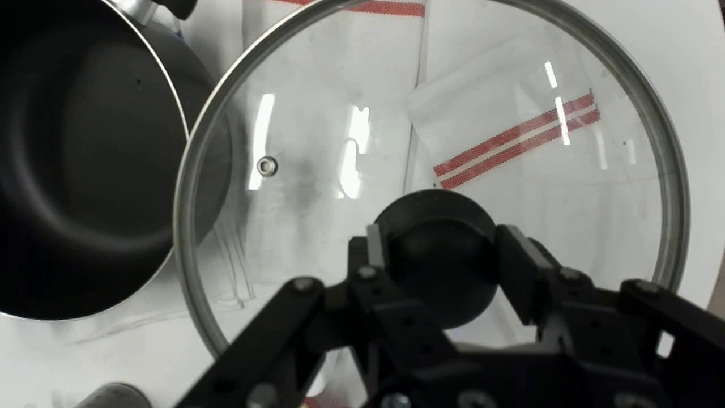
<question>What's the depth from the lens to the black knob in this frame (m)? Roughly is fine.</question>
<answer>0.15 meters</answer>
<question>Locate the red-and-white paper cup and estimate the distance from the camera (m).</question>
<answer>not in frame</answer>
